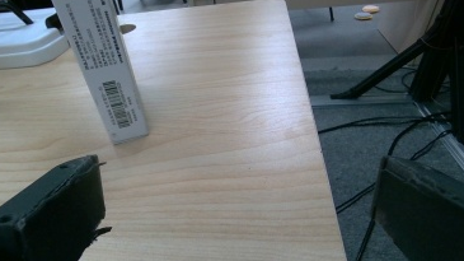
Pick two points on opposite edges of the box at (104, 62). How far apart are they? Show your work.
Actual size ≈ 2.9 cm
Endpoints: (83, 72), (126, 54)
Apparent size = √((126 − 83)² + (72 − 54)²) = 47 px
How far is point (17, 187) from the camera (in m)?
0.187
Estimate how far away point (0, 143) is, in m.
0.230
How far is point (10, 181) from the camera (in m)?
0.192
